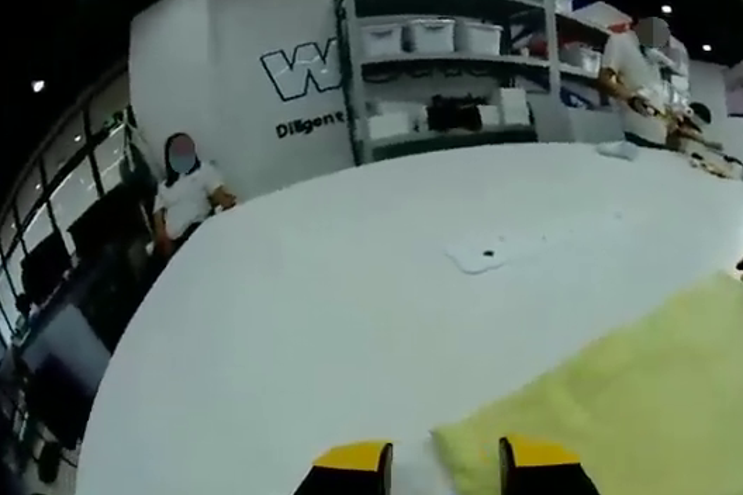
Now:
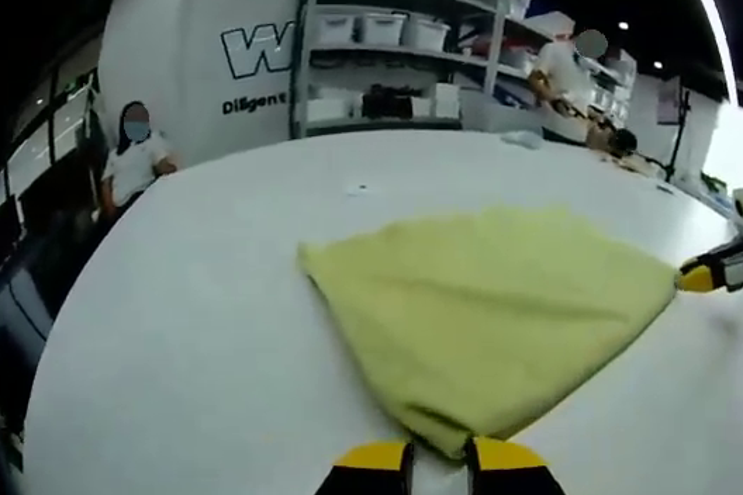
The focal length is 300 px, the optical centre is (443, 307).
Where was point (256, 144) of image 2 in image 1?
[319, 166]
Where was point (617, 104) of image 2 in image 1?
[678, 96]
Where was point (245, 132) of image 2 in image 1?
[305, 155]
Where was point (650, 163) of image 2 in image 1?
[732, 163]
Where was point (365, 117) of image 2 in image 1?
[432, 131]
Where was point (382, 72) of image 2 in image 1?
[440, 81]
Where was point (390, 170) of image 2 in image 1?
[508, 217]
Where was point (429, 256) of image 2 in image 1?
[647, 440]
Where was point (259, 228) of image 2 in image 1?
[340, 354]
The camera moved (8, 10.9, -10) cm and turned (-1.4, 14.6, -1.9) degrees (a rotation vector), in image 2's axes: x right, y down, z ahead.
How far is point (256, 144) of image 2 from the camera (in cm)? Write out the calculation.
In image 1: (319, 166)
Lens distortion: too large to triangulate
Estimated depth ≈ 174.5 cm
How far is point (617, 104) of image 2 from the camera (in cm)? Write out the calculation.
In image 1: (678, 96)
Lens distortion: too large to triangulate
Estimated depth ≈ 309.9 cm
